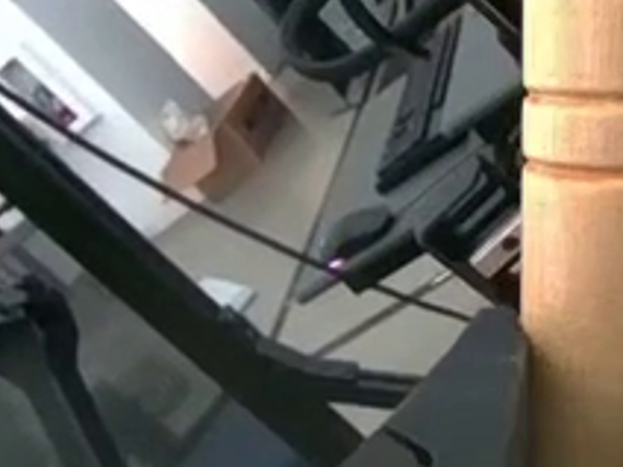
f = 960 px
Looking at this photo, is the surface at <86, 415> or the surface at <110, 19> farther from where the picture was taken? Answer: The surface at <110, 19> is farther.
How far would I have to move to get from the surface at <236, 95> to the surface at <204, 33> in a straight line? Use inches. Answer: approx 16.3 in
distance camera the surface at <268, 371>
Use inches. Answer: About 28.2 in from the camera.
